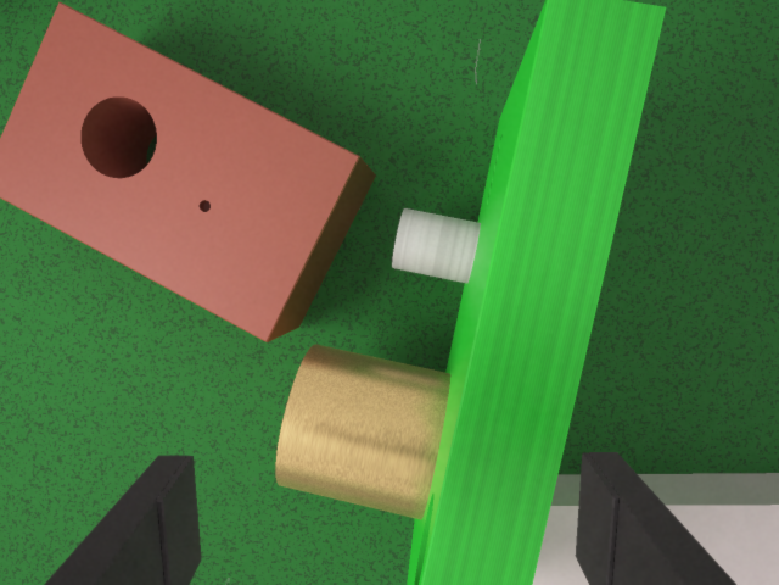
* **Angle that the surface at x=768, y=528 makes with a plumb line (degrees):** 90
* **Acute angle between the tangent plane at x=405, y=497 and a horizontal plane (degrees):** 28
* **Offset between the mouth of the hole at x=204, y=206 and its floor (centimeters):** 0.4
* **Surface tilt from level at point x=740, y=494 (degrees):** 90
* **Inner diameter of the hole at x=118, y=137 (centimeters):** 2.8
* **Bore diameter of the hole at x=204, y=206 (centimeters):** 0.4
